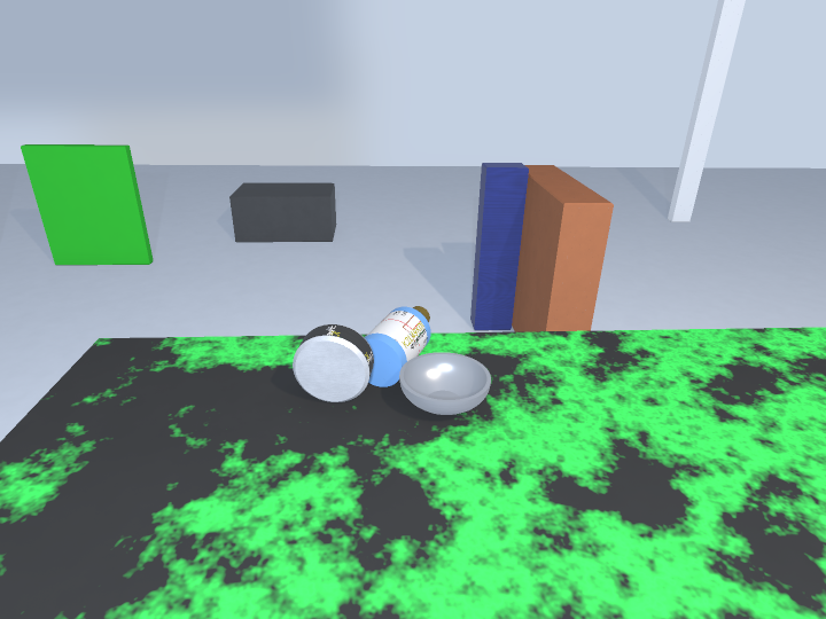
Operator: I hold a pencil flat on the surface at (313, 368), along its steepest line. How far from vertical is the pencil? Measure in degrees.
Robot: 0°.
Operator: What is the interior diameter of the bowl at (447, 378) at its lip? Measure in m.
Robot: 0.091 meters.
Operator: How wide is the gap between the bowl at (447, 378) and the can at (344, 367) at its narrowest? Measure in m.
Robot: 0.031 meters.
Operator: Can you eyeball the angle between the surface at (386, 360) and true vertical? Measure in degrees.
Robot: 0°.
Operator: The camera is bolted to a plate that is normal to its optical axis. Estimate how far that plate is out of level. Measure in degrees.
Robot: 64°.
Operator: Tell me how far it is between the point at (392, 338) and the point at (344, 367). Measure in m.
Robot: 0.069 meters.
